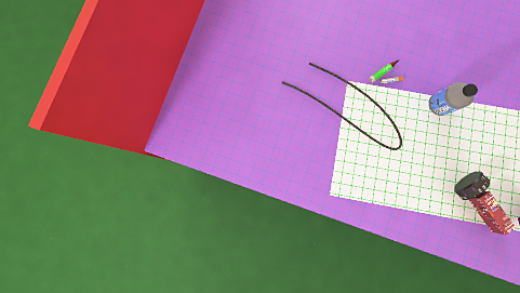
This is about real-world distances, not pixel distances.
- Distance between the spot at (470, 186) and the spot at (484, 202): 63 millimeters
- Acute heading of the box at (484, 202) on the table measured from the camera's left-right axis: 58 degrees
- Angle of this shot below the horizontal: 84 degrees
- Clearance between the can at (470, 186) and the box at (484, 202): 12 millimeters
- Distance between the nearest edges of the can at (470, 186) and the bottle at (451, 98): 169 millimeters
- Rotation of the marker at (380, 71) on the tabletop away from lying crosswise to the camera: 35 degrees
